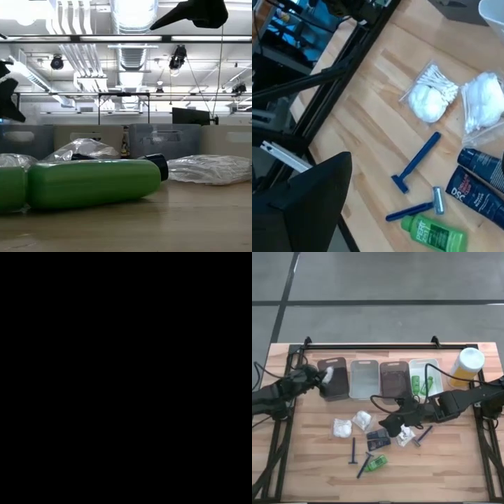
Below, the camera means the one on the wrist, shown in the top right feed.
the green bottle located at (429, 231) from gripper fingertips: 24.1 centimeters
